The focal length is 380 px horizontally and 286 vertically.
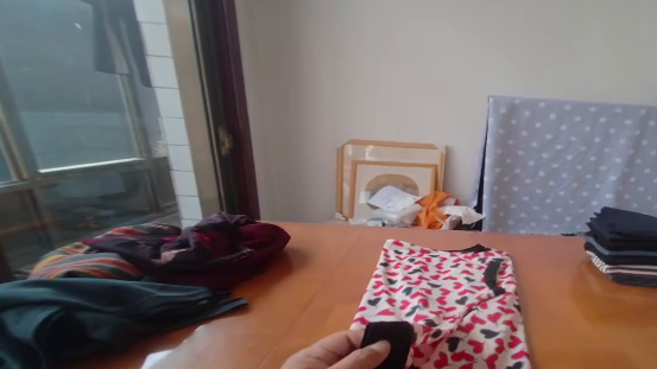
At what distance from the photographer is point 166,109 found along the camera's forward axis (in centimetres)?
174.4

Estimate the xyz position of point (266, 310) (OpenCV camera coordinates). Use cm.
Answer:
(-9.1, 26.1, 62.7)

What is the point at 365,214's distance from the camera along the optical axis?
180.6 cm

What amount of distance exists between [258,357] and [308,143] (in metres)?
1.540

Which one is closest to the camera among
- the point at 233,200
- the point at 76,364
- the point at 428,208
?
the point at 76,364

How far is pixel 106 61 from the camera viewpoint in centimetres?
258.2

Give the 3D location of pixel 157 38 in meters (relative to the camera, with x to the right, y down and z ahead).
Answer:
(-0.534, -0.651, 1.632)

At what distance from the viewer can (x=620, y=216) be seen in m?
0.630

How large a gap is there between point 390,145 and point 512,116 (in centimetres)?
58.5

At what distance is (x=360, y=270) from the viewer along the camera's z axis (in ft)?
2.444

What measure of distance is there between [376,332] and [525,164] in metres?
1.314

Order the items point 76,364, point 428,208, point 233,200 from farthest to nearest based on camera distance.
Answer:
point 233,200 > point 428,208 > point 76,364

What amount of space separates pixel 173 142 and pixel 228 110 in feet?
1.101

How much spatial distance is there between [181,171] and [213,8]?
815 millimetres

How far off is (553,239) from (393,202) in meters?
0.796

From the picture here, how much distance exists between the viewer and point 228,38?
1.572 m

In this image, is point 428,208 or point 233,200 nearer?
point 428,208

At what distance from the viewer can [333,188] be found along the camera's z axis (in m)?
1.962

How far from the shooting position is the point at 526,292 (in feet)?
2.036

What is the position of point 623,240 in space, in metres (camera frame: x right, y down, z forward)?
(0.545, 0.136, 0.579)

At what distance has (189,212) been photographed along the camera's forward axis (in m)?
1.904
